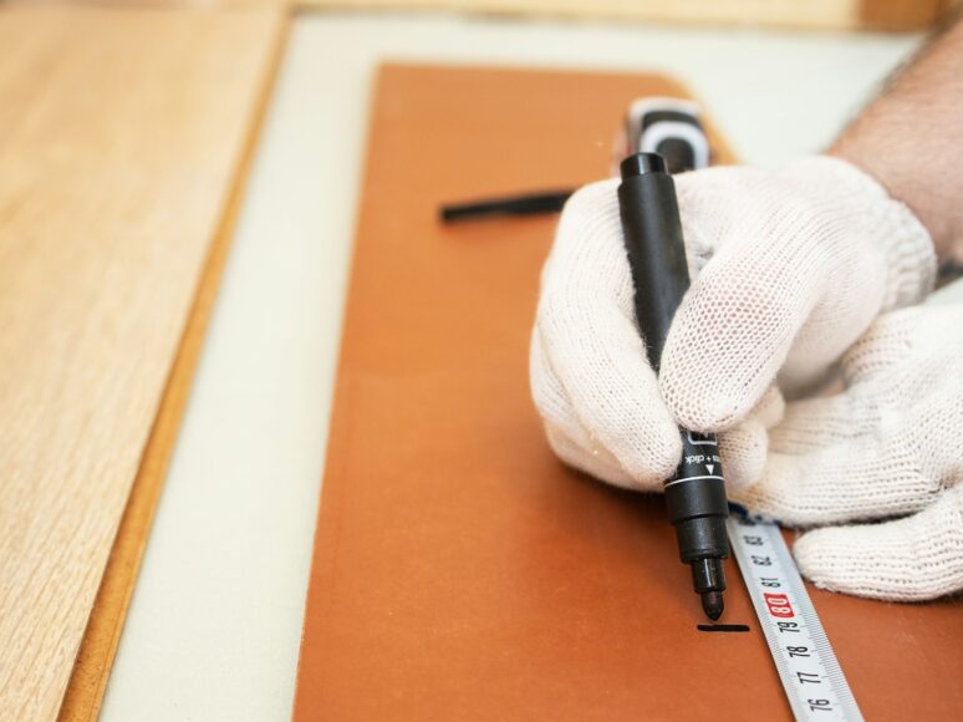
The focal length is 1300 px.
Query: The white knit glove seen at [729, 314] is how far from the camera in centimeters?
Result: Around 37.3 cm.
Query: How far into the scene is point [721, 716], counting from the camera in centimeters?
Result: Around 35.7 cm.
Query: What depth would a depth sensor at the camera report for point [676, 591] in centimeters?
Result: Around 39.1 cm.
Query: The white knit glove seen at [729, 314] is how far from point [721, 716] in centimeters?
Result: Around 11.3 cm.
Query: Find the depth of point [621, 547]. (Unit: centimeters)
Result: Around 40.5 cm.
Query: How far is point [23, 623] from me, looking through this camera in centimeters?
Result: Around 38.1 cm.
